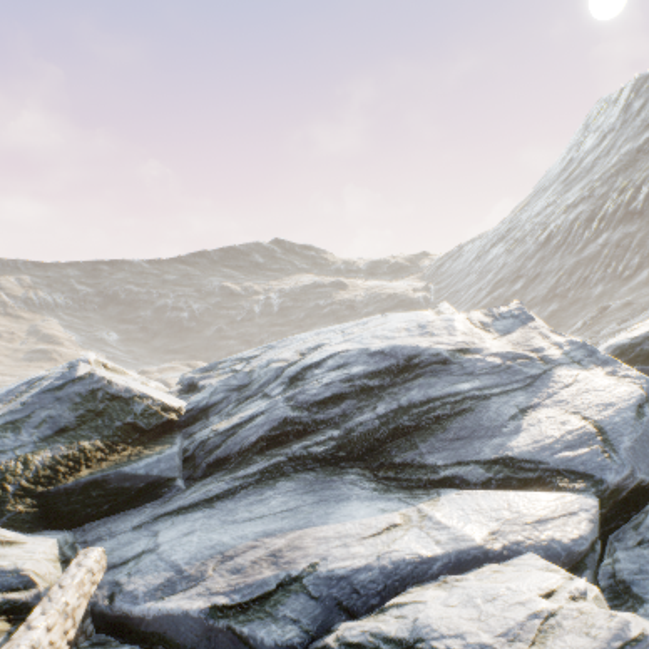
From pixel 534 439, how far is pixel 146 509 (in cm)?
969

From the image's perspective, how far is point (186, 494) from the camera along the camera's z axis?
1325 cm

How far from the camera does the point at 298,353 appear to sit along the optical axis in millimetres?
18904

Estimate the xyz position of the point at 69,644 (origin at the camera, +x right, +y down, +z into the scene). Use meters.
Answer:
(-4.36, 5.52, 8.74)

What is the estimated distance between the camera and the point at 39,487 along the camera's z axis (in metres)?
13.3

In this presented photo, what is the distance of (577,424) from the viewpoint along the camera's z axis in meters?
12.2

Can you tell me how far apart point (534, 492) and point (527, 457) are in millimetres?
1400

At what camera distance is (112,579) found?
33.8 ft

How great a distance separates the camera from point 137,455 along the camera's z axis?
576 inches

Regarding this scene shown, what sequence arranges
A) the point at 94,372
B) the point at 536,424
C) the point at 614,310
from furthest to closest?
the point at 614,310 > the point at 94,372 > the point at 536,424

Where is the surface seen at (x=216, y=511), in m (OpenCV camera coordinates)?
(-2.53, 4.46, 12.25)

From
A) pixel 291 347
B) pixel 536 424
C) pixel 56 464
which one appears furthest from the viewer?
pixel 291 347

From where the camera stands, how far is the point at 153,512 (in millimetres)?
12897

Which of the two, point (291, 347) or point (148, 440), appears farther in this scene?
point (291, 347)

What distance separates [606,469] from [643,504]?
6.29 ft

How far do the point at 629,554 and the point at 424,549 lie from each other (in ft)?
16.0

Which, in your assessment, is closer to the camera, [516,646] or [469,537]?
[516,646]

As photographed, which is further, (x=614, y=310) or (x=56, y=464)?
(x=614, y=310)

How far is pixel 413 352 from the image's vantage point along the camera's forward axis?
15.7 metres

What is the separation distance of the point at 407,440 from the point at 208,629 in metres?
6.93

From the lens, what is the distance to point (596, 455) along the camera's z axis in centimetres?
1088

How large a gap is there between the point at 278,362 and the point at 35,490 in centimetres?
797

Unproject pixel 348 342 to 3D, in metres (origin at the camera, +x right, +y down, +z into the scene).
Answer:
(0.85, 0.74, 18.14)
